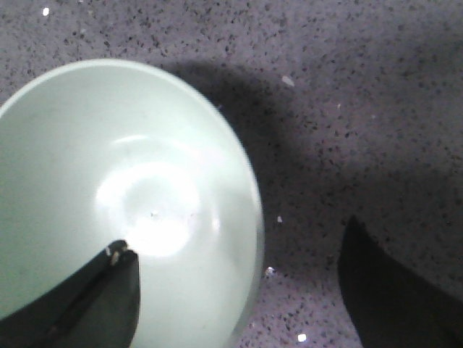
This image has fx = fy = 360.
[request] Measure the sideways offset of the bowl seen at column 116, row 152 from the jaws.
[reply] About 6 centimetres left.
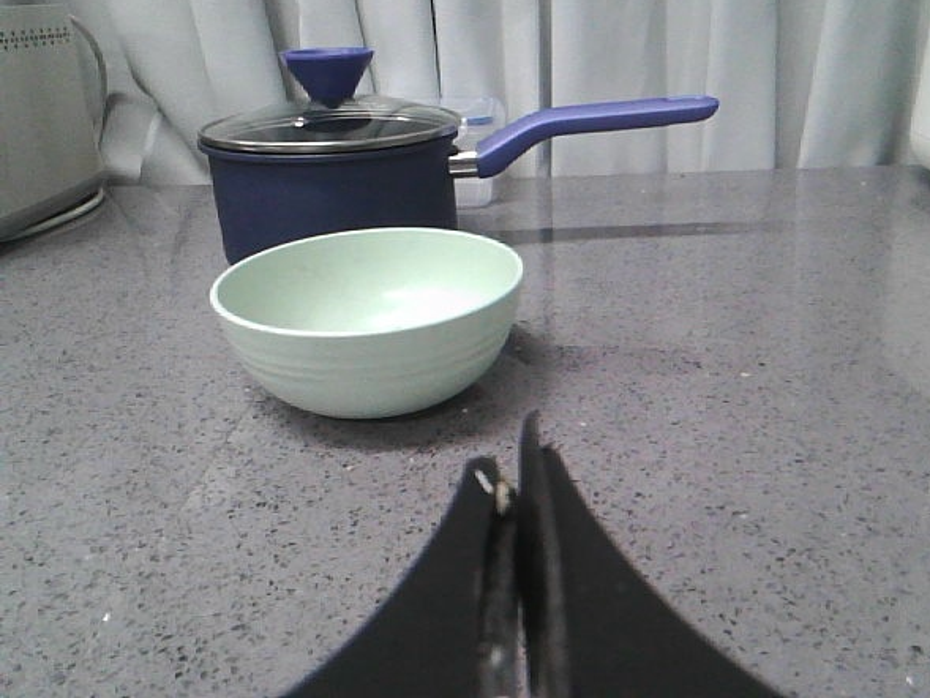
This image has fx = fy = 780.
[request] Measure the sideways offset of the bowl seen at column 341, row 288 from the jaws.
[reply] About 9 centimetres left.
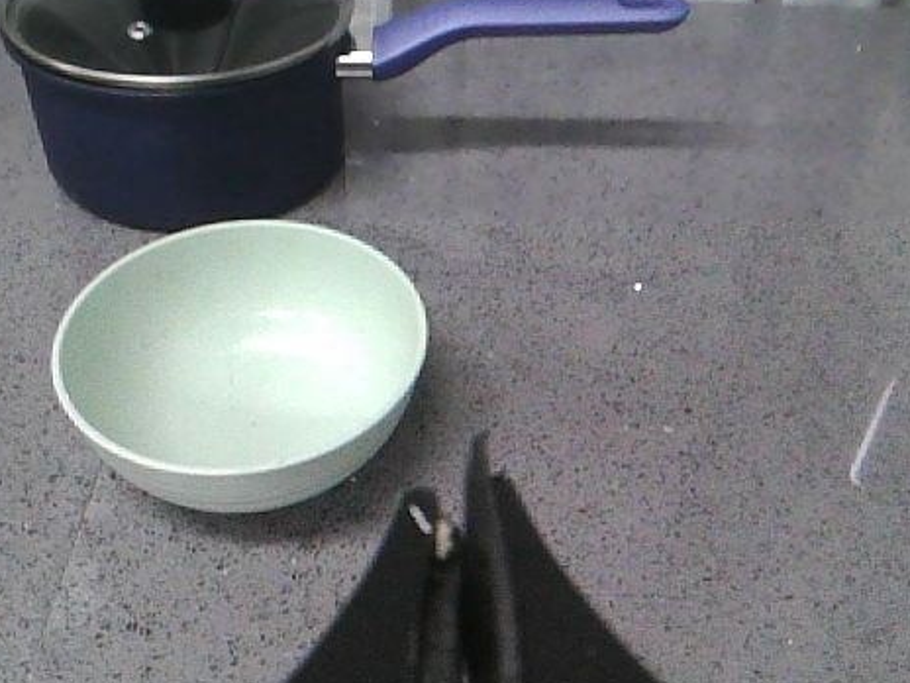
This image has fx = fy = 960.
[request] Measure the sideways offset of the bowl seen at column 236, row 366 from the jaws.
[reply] About 9 centimetres left.
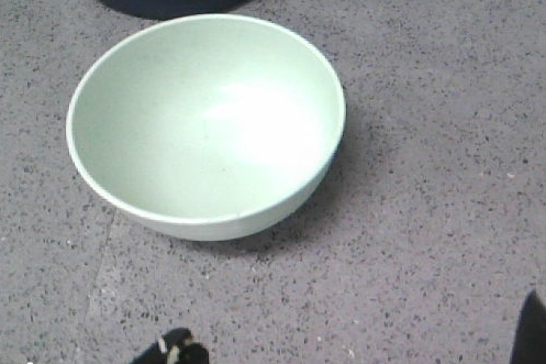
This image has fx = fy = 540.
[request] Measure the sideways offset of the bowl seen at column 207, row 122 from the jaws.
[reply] About 9 centimetres left.
